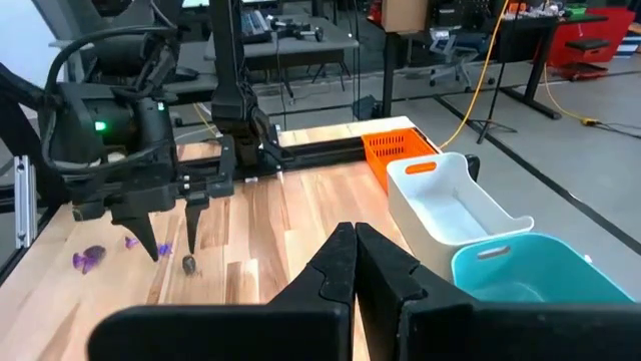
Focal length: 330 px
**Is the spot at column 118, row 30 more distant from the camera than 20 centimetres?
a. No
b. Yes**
b

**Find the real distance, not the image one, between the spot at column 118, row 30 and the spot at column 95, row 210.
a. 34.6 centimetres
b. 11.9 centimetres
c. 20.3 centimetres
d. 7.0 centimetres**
c

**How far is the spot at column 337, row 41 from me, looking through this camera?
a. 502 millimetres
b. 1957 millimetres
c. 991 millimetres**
c

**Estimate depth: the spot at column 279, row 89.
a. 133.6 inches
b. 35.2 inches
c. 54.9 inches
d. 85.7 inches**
a

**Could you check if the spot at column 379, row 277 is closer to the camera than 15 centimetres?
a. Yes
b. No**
a

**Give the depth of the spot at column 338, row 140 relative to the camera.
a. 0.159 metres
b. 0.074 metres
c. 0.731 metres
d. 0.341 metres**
c

